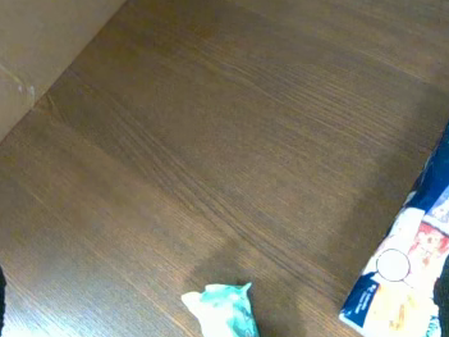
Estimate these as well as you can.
(1) How far off is the mint green packet at (219, 308) from the hand's fingertips?
Solution: 12.1 in
